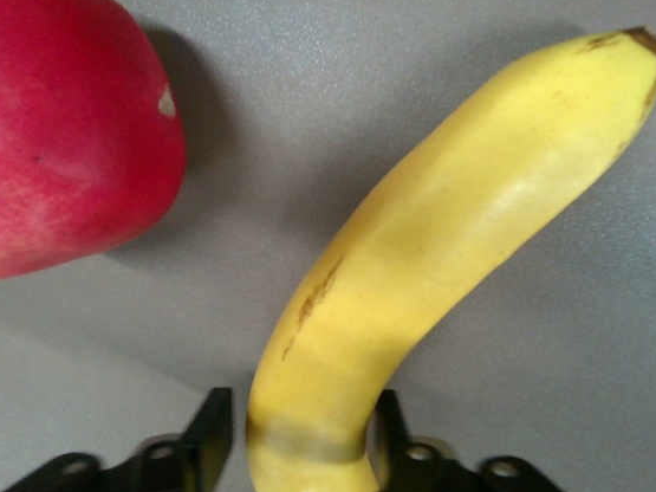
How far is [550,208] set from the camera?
0.110 m

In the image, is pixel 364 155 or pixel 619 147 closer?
pixel 619 147

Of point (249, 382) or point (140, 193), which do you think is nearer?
point (140, 193)

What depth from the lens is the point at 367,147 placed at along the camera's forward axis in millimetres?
143

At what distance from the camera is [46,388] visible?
0.615 feet

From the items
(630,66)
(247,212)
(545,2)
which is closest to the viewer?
(630,66)

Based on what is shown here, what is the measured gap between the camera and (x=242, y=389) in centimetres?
17.4

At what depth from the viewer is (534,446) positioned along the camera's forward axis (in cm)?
16.2

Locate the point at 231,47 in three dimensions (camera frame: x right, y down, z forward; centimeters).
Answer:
(-3.0, -6.1, 14.1)

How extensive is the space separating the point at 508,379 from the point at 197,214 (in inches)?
4.77

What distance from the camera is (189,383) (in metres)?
0.176

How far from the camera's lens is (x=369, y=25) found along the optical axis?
134 millimetres

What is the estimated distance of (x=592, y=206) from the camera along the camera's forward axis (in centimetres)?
13.8

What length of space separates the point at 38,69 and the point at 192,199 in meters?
0.071

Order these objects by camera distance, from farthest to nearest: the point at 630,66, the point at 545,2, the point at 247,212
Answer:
the point at 247,212 > the point at 545,2 > the point at 630,66

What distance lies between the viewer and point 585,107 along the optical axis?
4.03 inches

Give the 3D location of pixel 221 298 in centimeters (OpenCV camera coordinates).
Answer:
(-3.8, 1.9, 16.5)

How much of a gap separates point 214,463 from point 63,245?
0.079 metres

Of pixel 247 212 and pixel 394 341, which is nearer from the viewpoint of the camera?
pixel 394 341

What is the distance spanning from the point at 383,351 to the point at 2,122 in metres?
0.099

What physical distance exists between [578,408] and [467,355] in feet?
0.141

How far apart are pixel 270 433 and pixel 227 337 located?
47 mm

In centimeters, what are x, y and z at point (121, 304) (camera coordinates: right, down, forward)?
(-7.8, 2.2, 17.1)
